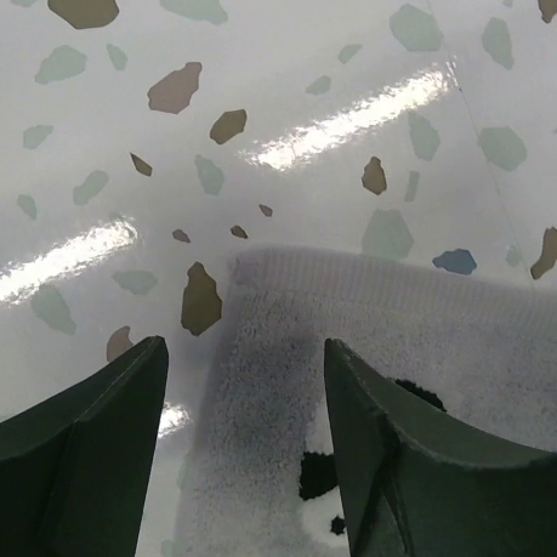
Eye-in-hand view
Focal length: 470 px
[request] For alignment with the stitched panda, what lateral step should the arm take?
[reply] 2.8 cm right, more or less.
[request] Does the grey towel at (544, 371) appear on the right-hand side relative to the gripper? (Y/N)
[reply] Y
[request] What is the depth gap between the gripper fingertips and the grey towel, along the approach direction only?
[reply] Something like 0.8 cm.
